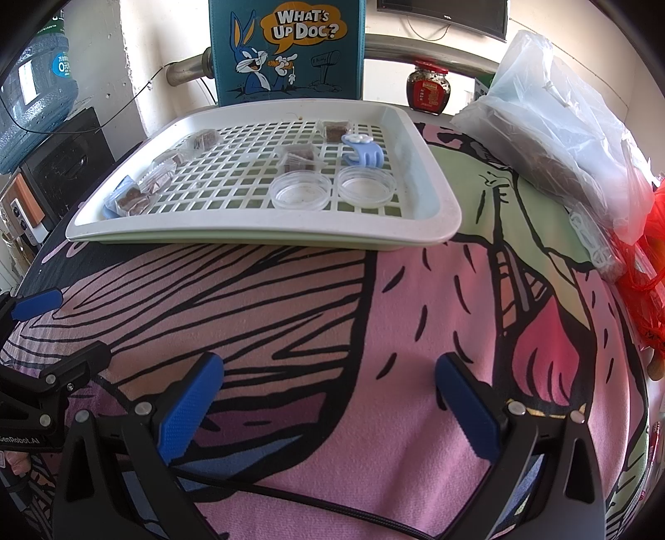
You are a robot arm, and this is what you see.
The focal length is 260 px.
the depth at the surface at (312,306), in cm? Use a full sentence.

The distance from the camera to the surface at (312,306) is 13.2 centimeters.

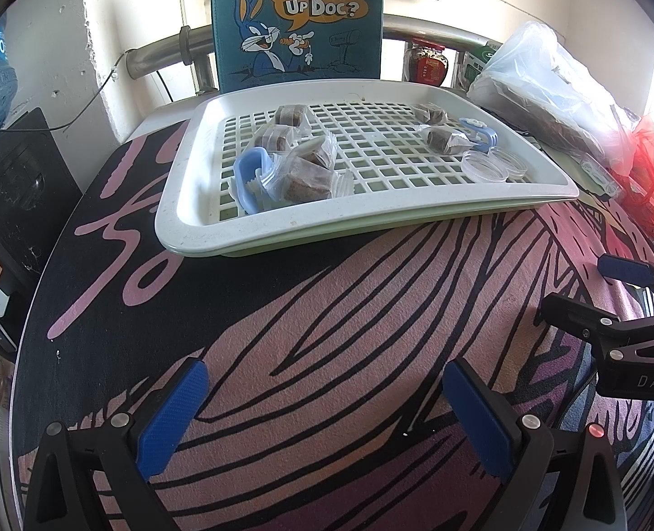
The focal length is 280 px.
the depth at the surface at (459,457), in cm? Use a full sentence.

The distance from the camera to the surface at (459,457) is 8.4 centimeters.

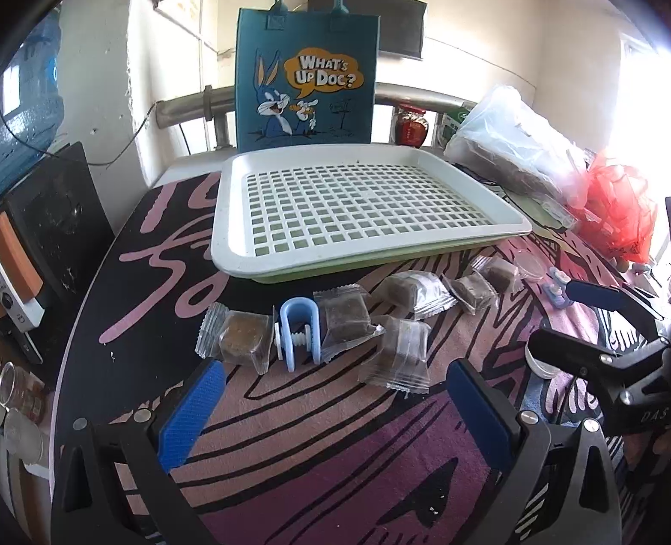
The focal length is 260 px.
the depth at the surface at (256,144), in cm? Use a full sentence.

The distance from the camera to the surface at (256,144) is 42.0 centimeters.

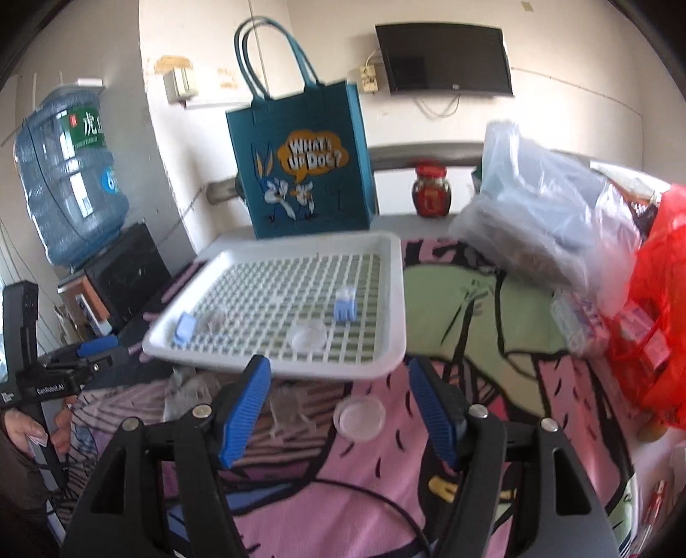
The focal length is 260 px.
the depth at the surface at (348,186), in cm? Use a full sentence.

The distance from the camera to the surface at (348,186) is 46.3 centimeters.

